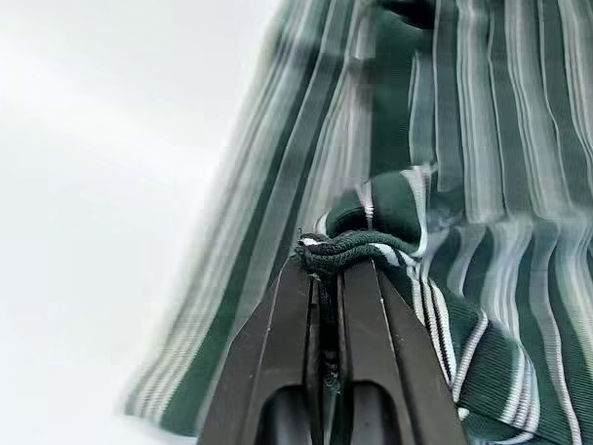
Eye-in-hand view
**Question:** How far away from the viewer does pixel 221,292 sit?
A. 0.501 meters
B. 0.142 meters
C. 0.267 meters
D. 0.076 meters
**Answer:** B

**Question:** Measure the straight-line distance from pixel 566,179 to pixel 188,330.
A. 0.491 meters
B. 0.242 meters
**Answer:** B

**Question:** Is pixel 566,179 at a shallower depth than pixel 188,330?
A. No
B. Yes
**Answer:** A

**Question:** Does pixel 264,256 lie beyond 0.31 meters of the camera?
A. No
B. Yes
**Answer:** A

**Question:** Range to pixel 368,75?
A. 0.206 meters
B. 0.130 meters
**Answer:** A

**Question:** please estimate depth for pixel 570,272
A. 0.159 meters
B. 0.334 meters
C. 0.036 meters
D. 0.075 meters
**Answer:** A

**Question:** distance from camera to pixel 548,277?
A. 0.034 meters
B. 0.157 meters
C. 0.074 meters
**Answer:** B

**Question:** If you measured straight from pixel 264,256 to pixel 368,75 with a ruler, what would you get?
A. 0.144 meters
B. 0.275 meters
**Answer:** A

